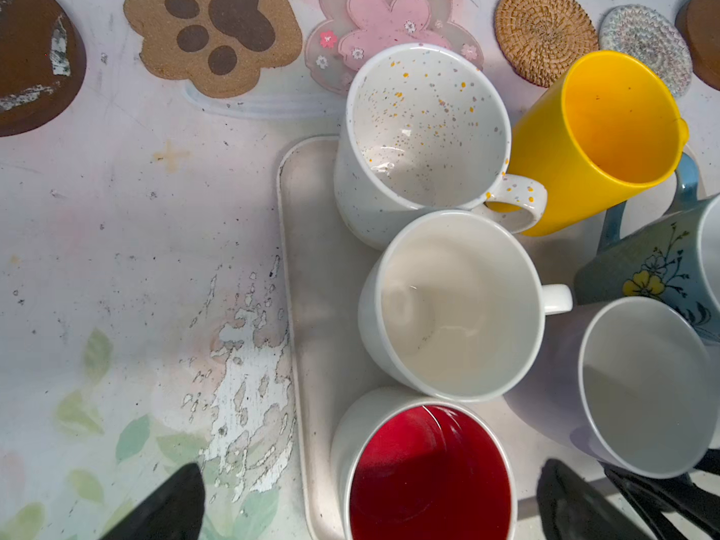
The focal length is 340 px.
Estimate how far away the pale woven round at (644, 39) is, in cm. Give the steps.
Physical size: about 10.5 cm
Edge pixels: (606, 14), (692, 71)
Size in pixels = sqrt((692 - 606)^2 + (71 - 14)^2) = 103 px
Depth = focal length * physical size / size in pixels = 340 * 10.5 / 103 = 34.7 cm
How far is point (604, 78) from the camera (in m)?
0.212
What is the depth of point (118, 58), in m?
0.246
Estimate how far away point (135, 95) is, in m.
0.244
